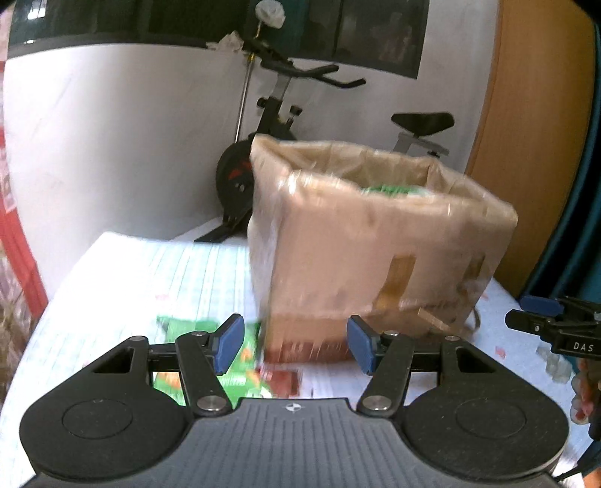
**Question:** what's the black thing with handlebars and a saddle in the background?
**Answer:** it's an exercise bike.

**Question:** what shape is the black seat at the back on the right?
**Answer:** it's roughly triangular, wide at one end and narrower at the other.

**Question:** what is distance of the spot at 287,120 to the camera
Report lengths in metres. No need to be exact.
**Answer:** The camera is 1.11 meters from the spot at 287,120.

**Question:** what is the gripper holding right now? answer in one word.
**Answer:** nothing

